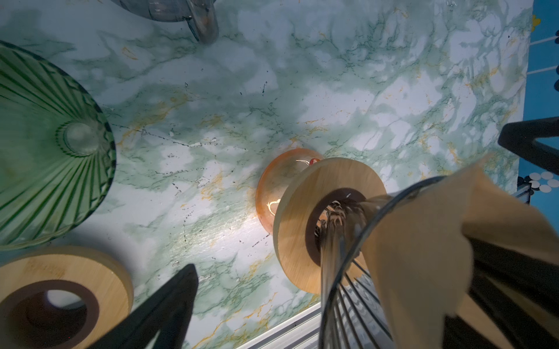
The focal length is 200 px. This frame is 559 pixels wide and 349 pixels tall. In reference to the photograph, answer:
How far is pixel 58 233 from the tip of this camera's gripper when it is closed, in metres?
0.12

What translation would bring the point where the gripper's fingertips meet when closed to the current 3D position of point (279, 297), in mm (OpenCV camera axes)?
(-15, 116, 163)

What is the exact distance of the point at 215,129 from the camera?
199 millimetres

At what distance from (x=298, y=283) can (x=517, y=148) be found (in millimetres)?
167

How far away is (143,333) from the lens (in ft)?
0.21

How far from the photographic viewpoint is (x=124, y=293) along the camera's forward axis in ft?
0.55

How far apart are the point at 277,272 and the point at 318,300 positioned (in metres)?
0.09

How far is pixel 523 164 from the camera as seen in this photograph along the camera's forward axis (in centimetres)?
46.9

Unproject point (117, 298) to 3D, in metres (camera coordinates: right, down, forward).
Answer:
(-0.148, 0.108, 0.165)

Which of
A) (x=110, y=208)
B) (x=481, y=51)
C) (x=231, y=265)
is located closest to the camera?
(x=110, y=208)

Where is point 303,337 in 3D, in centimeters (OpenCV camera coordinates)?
(1.6, 23.7, 28.1)

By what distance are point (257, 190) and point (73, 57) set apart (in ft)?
0.59

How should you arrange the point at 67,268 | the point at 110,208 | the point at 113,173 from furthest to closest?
the point at 110,208 → the point at 67,268 → the point at 113,173

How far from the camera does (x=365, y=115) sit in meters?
0.27

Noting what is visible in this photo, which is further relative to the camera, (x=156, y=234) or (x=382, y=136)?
(x=382, y=136)

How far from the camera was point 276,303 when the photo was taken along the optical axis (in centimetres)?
25.6

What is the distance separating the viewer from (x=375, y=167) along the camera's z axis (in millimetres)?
284

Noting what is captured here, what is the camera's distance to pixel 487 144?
38.2 centimetres

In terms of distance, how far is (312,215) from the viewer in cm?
13.8

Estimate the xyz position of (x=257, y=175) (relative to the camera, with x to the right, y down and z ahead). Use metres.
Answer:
(-0.038, 0.015, 0.222)

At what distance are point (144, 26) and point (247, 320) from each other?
312mm

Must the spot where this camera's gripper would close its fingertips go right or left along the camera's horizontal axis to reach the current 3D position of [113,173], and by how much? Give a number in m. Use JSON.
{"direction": "left", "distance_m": 0.100}

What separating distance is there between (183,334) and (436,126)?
1.273 ft

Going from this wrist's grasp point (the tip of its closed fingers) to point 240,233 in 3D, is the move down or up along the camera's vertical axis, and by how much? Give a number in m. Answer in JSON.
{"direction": "down", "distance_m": 0.026}

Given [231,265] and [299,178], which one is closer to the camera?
[299,178]

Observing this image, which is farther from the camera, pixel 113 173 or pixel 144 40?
pixel 144 40
